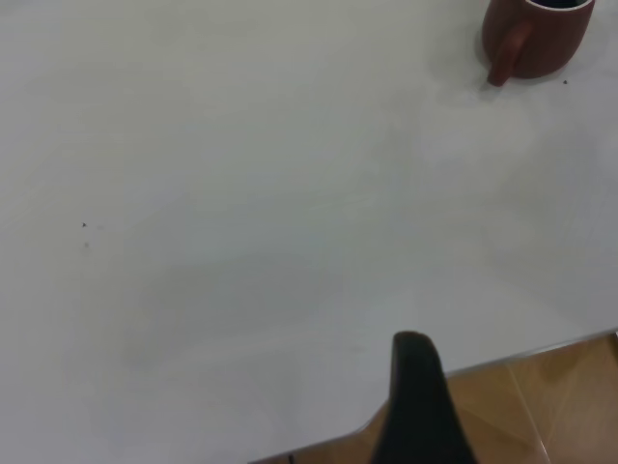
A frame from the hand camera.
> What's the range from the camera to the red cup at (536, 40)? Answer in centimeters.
53.7 centimeters
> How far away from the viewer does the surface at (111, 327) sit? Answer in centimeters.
49.6 centimeters
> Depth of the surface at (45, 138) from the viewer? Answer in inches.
22.8 inches
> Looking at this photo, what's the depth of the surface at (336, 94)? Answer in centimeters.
59.8 centimeters
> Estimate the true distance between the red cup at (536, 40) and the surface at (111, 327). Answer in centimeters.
44.9 centimeters
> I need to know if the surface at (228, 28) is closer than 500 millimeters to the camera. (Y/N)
N
